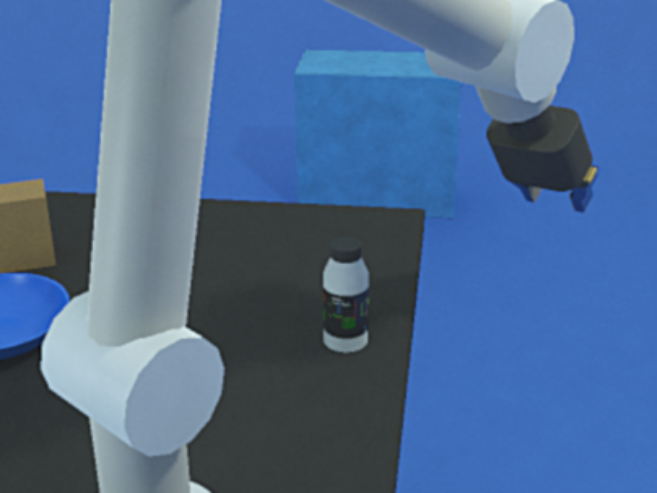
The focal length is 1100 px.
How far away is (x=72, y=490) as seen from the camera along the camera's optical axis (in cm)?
90.2

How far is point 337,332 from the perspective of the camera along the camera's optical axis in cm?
107.1

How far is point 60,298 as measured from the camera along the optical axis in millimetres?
1116

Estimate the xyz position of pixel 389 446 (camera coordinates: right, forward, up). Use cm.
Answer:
(5.2, 95.4, -17.2)

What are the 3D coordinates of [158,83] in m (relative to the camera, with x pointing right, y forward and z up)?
(-0.102, 0.653, 0.097)

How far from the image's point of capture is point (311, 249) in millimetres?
1260

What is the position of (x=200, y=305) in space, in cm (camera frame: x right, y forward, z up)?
(-13.5, 115.6, -6.2)

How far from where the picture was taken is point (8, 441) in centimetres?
95.7

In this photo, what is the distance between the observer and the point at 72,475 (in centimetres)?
91.8

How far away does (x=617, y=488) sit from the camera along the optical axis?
2.088 m

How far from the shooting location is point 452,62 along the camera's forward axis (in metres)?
0.958

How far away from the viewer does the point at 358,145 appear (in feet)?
9.734
